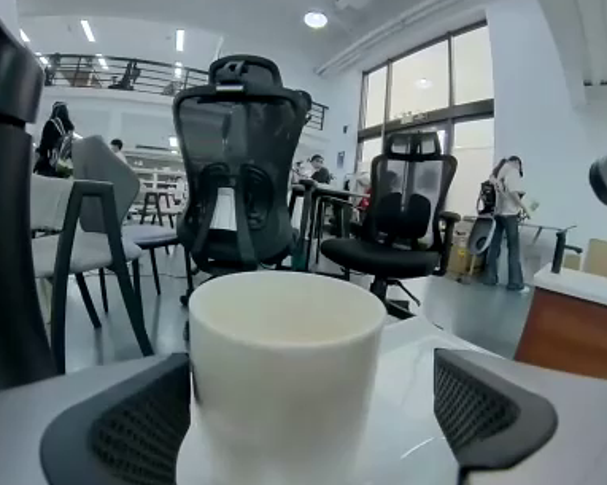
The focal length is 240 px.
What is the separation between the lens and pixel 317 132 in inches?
230.73

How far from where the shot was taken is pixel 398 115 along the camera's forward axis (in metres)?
4.522

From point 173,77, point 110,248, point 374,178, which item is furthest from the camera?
point 173,77

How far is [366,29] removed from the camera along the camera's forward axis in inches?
163.03

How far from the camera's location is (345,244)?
3.821 ft

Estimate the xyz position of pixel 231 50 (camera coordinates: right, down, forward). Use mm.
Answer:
(-1808, -4643, 4753)

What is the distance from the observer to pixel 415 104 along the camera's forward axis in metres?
4.125

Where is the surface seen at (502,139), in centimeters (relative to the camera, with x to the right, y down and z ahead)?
(278.0, -143.9, 257.1)

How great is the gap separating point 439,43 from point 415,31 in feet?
1.800

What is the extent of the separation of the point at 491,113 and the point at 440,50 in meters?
1.895

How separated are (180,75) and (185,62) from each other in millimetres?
394

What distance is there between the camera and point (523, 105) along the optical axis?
2243 millimetres

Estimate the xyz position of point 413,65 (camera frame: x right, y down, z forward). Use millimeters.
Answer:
(2307, -3743, 4061)

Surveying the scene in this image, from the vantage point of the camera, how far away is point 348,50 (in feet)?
14.579

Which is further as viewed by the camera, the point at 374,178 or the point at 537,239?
the point at 537,239

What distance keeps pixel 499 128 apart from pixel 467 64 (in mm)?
1625

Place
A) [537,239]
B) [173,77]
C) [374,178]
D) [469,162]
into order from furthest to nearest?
1. [173,77]
2. [469,162]
3. [537,239]
4. [374,178]

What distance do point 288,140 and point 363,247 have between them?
1.994 ft

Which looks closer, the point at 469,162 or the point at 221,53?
the point at 469,162

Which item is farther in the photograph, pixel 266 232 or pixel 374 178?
pixel 374 178

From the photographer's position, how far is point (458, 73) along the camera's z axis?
328.0cm

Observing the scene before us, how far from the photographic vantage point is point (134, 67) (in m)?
4.100

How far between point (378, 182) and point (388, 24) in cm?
456.2
